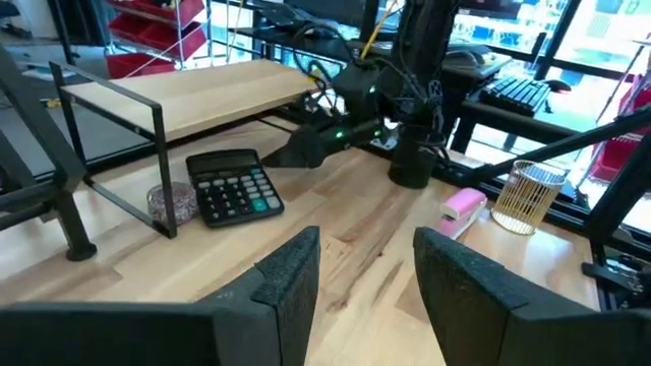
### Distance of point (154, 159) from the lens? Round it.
~61cm

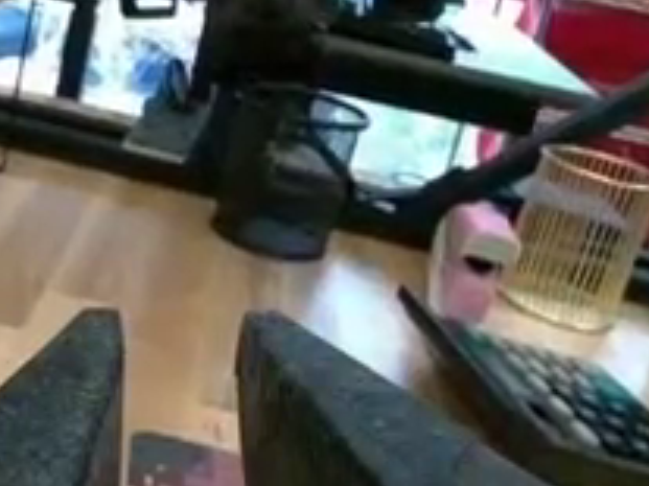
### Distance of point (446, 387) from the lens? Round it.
~58cm

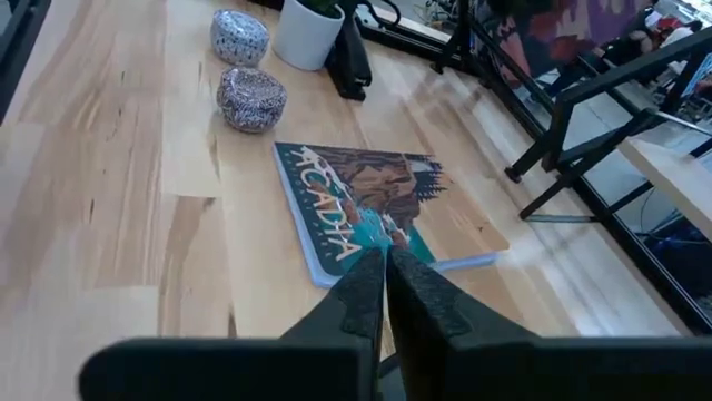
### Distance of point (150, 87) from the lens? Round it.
~33cm

